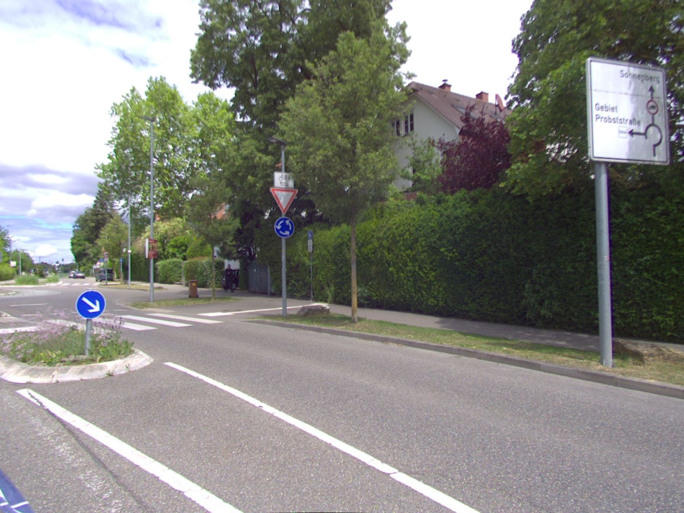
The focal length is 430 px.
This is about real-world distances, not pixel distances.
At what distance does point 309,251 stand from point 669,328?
13759 millimetres

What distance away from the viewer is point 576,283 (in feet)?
33.4

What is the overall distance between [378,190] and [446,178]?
485 centimetres

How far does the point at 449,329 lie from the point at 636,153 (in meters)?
5.71

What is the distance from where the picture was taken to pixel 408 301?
14.5m

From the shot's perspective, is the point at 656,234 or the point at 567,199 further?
the point at 567,199

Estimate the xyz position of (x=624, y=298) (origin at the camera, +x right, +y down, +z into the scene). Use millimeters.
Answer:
(6039, 867, 9430)

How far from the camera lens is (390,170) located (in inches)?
418

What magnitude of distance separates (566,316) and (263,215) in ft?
58.9

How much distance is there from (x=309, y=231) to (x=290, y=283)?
10.6ft

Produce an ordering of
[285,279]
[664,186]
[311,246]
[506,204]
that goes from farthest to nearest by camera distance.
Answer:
[285,279] → [311,246] → [506,204] → [664,186]

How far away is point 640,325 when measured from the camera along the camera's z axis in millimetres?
9194

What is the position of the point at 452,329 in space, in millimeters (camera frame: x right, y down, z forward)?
(2796, 1807, 10954)

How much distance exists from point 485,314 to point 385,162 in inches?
204

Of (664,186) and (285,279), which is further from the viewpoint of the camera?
(285,279)

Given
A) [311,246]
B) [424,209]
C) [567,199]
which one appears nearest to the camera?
[567,199]

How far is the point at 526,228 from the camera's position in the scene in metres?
11.0

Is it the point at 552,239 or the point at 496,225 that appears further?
the point at 496,225

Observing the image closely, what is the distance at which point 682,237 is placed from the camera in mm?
8660

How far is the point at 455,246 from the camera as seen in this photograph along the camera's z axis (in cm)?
1297

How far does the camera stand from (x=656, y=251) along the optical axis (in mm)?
9018

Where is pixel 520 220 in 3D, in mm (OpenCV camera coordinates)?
(4587, -892, 11182)

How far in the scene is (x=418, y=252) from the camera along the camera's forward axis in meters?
14.2
